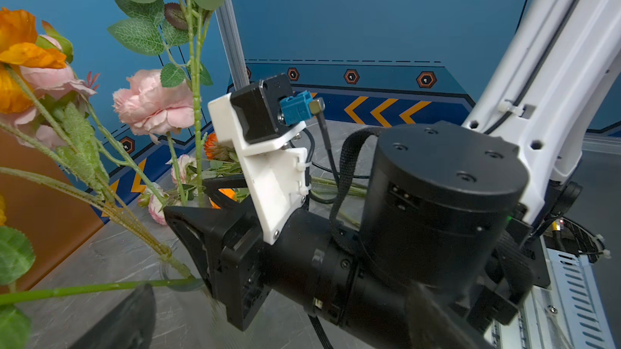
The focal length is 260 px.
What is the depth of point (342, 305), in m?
0.15
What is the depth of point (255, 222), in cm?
17.3
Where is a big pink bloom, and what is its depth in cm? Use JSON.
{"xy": [153, 108], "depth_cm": 24.2}
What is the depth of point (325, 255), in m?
0.16
